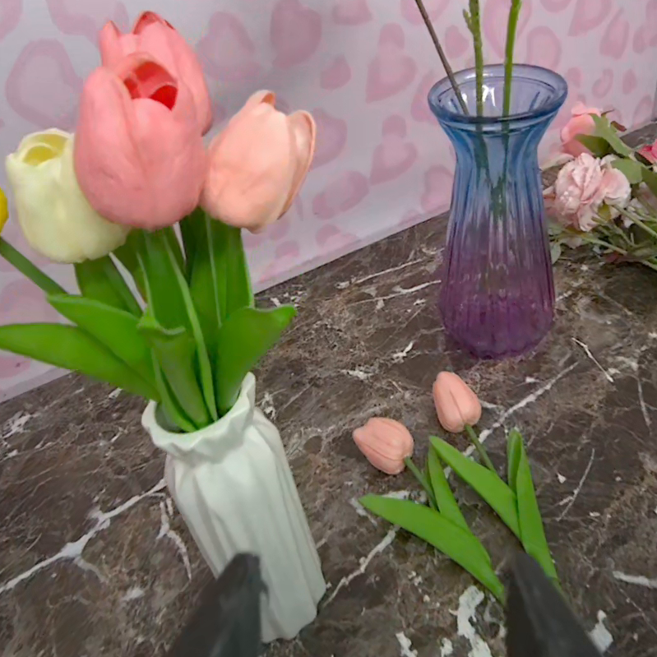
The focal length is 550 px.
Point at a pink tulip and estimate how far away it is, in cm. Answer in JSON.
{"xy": [259, 155], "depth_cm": 17.6}
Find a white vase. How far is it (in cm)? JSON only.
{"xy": [226, 474], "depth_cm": 25.8}
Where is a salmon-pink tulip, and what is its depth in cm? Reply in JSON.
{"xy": [385, 443], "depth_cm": 41.7}
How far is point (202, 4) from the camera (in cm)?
51.4
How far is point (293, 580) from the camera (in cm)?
31.9
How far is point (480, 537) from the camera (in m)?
0.383
